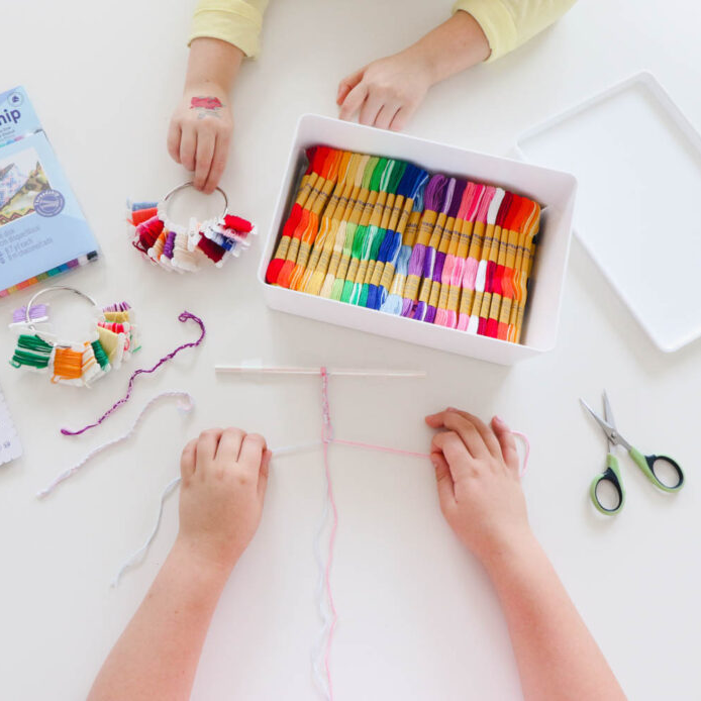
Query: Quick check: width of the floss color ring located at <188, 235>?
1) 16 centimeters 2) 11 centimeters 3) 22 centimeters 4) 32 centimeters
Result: 2
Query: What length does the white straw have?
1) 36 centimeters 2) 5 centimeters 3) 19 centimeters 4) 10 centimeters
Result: 3
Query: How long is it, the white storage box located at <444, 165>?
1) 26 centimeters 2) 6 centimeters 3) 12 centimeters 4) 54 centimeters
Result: 1
